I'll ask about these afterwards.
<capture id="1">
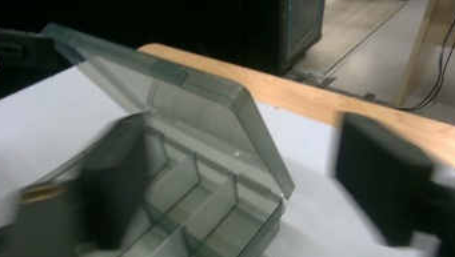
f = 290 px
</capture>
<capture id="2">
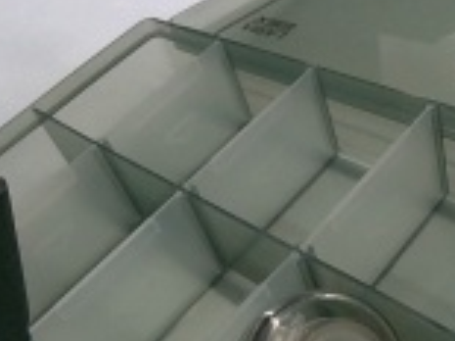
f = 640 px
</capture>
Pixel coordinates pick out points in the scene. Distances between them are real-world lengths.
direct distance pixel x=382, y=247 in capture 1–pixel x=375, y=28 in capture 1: 252 cm
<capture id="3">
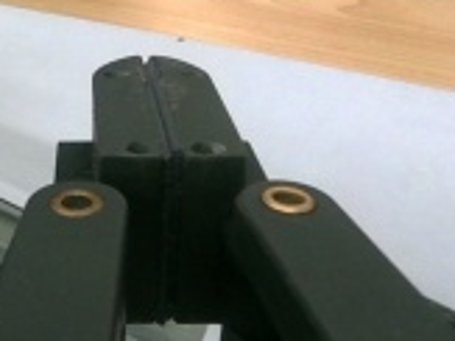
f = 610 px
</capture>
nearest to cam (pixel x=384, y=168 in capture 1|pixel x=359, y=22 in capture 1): pixel x=384, y=168 in capture 1
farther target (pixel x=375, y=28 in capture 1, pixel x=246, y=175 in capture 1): pixel x=375, y=28 in capture 1
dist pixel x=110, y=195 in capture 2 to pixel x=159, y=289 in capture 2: 5 cm
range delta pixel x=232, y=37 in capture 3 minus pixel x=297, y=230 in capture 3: 28 cm
